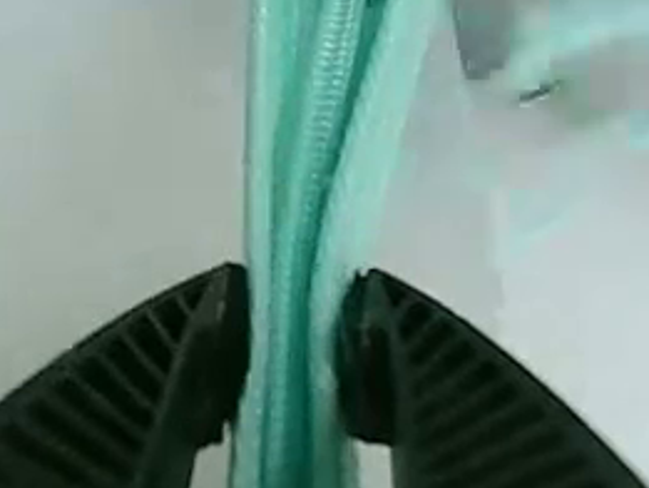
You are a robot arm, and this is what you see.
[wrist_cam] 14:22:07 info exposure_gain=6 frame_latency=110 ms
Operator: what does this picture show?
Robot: two black ribbed gripper fingers are on either side of a teal fabric item with a zipper, against a pale, blurry background.
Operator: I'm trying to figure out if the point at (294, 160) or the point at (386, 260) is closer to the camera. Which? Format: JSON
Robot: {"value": "point at (294, 160)"}
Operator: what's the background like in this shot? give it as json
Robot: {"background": "plain whitish-grey surface, blurry"}
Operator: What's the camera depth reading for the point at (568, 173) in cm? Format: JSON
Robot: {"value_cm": 36.6}
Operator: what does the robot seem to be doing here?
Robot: gripping a zippered fabric item
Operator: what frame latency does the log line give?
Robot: the frame latency is 110 ms.
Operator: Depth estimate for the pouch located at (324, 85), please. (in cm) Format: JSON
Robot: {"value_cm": 15.6}
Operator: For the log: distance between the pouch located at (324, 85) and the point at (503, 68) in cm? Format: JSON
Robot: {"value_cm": 24.0}
